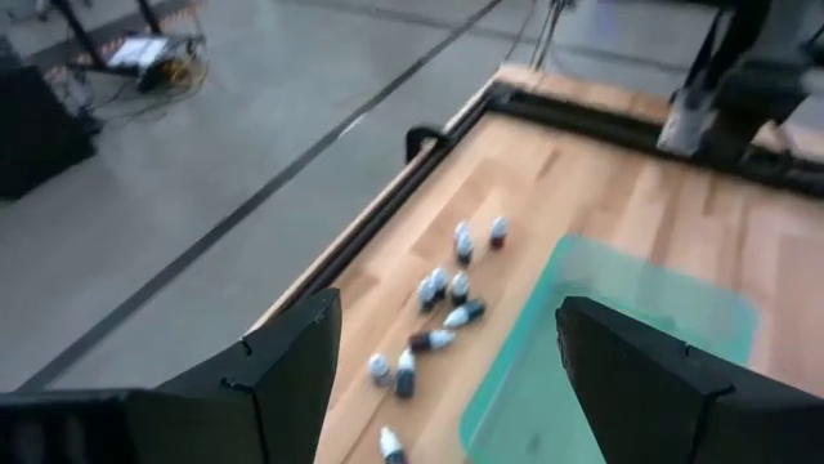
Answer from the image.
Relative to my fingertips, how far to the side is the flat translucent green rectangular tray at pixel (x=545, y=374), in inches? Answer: Right: 4.7 inches.
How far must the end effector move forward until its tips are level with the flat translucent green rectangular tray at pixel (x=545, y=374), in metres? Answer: 0.249 metres.
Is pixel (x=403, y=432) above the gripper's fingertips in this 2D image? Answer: No.
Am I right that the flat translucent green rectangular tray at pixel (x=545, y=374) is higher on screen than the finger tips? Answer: No.
